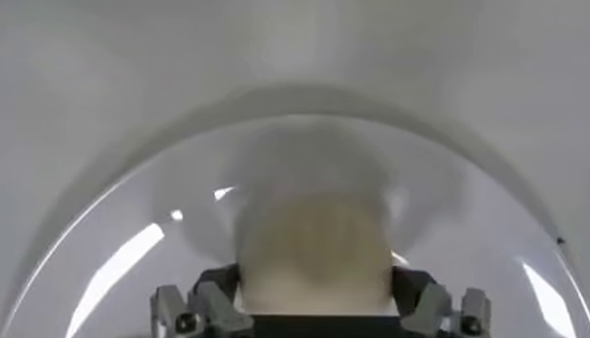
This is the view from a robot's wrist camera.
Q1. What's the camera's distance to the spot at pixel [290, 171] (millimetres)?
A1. 227 mm.

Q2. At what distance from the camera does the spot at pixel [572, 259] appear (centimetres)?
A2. 25.6 cm.

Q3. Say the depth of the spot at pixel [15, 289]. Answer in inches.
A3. 9.1 in.

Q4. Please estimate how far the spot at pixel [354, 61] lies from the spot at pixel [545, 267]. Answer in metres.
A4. 0.153 m.

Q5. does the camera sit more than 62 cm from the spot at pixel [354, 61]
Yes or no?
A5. No.

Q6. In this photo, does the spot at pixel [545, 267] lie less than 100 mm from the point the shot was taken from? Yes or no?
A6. No.

